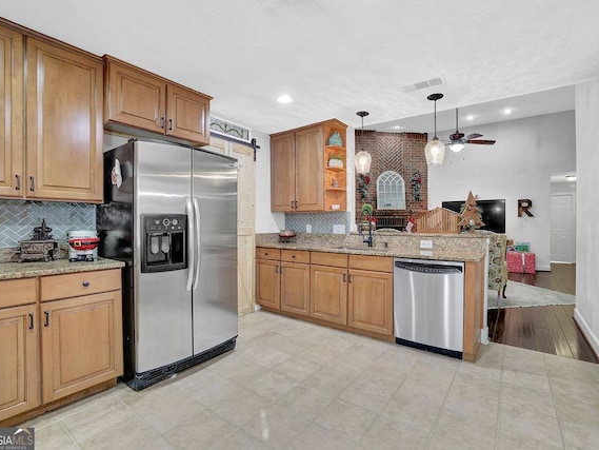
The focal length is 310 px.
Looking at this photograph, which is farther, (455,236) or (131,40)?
(455,236)

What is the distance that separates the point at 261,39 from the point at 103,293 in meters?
2.12

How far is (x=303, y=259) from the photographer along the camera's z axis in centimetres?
373

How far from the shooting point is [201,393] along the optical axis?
223cm

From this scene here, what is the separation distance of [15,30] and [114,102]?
0.64 m

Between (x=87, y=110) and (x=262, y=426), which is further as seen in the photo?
(x=87, y=110)

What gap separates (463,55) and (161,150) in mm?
2434

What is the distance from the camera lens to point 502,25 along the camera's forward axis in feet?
6.44

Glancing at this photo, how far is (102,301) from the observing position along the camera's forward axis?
7.19ft

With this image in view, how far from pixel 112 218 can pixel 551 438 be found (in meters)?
3.28

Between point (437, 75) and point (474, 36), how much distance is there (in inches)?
22.5

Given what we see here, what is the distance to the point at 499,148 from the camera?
770 centimetres

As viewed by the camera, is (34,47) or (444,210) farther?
(444,210)

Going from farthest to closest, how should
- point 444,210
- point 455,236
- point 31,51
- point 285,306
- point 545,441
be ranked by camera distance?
1. point 444,210
2. point 285,306
3. point 455,236
4. point 31,51
5. point 545,441

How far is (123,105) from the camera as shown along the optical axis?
2485 millimetres

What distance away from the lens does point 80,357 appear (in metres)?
2.09

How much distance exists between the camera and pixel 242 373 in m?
2.52

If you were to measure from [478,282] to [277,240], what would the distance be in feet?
8.82

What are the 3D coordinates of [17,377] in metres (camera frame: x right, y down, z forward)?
(-1.67, 0.90, 1.83)

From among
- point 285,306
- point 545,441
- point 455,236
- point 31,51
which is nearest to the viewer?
point 545,441

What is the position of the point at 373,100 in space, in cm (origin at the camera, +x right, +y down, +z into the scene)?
(79, -133, 325)

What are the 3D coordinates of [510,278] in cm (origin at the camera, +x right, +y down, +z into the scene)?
(450, 115, 644)

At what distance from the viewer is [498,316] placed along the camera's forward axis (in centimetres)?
391
